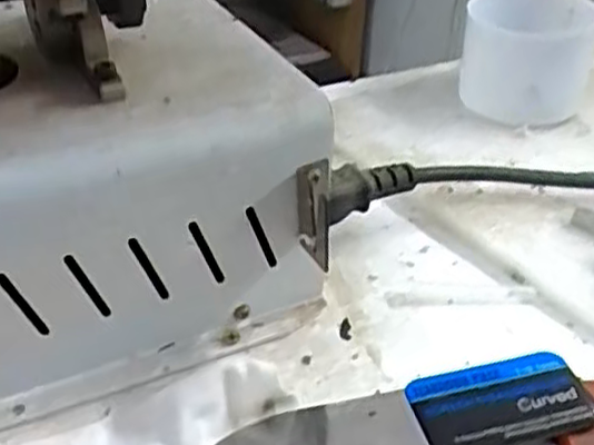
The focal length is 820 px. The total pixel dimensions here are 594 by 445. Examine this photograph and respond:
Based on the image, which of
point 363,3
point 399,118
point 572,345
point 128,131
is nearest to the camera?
point 128,131

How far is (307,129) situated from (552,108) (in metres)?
0.19

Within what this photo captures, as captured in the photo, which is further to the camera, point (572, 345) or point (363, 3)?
point (363, 3)

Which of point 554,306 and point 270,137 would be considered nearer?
point 270,137

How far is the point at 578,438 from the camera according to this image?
247 mm

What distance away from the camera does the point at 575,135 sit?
0.40 meters

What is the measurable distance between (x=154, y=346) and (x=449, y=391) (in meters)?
0.10

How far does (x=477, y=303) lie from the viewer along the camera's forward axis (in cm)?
30.9

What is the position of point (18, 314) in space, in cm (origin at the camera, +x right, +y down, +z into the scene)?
(-8.6, 2.8, 24.9)

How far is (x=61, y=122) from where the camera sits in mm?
238

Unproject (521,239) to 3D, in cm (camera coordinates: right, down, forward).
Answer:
(9.1, 0.7, 33.3)

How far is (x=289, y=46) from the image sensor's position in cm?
123.5

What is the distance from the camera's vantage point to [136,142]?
0.24m

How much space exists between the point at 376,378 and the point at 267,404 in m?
0.04

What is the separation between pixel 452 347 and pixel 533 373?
3.1 centimetres

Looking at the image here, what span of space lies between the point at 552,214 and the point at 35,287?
0.21 m

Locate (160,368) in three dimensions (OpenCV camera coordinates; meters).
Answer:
(-0.046, 0.050, 0.274)

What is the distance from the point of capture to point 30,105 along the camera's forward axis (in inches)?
9.88

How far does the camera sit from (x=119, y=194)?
0.793 feet

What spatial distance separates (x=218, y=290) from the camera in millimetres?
279

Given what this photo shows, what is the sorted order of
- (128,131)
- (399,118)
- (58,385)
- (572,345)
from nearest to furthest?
(128,131) → (58,385) → (572,345) → (399,118)

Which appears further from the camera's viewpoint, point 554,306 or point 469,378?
point 554,306
